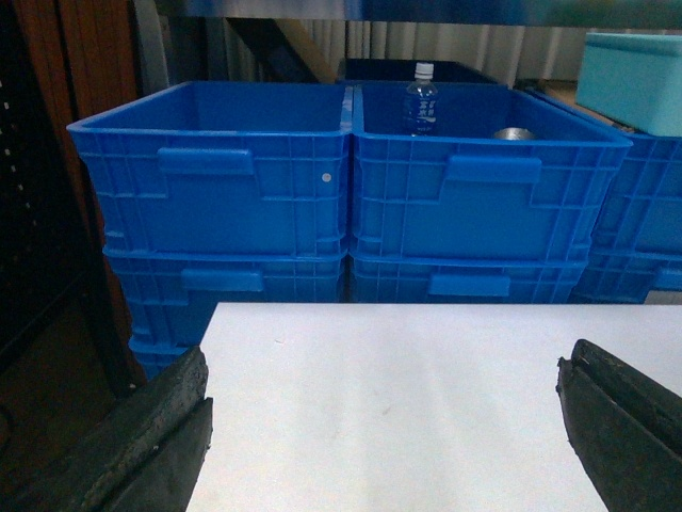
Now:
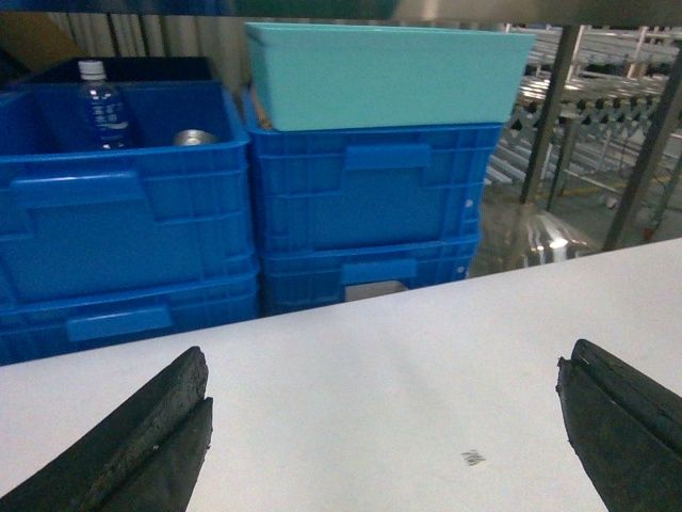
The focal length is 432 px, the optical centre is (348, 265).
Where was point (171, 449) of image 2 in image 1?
on the gripper
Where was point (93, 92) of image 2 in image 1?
[419, 89]
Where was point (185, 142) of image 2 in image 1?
[509, 138]
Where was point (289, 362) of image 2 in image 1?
[633, 347]
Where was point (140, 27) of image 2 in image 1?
[370, 32]
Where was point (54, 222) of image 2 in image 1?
[459, 194]
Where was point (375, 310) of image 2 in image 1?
out of view
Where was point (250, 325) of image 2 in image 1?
[577, 309]
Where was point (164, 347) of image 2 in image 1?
[508, 313]
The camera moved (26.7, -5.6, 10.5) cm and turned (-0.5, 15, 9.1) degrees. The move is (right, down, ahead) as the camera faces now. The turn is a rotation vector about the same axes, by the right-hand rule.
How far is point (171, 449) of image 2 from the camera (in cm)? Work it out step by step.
Same point in image 1: it moves with the camera, so can't triangulate
Depth ≈ 8.5 cm
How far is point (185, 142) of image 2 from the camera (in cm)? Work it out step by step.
Same point in image 1: (509, 138)
Lens distortion: small
Corrected for the turn = (509, 138) rotated by (0.5, -15, -9.1) degrees = (369, 127)
Shift in x = 369 - 185 = 184 px
Pixels from centre = 369 - 348 = 21 px
Depth = (focal length * move right - pixels from centre * move ahead) / shift = (432 * 26.7 - 21 * 10.5) / 184 = (11534.4 - 220.5) / 184 = 11313.9 / 184 = 61.5 cm
